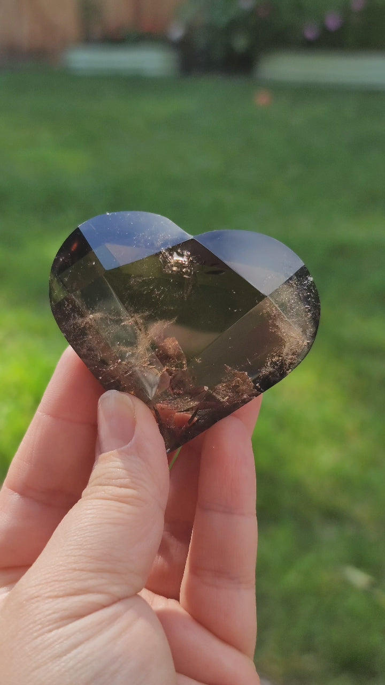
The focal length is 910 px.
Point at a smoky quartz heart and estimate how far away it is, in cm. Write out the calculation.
Location: (183, 314)
Opposite edges: (50, 281), (309, 347)
Size in the image = sqrt((309 - 50)**2 + (347 - 281)**2) = 267 px
Actual size ~ 7.0 cm
Distance from the camera = focal length * actual size / size in the image = 910 * 7.0 / 267 = 23.9 cm
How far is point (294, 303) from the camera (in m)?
0.24
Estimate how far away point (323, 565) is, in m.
0.29
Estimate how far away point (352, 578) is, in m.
0.29
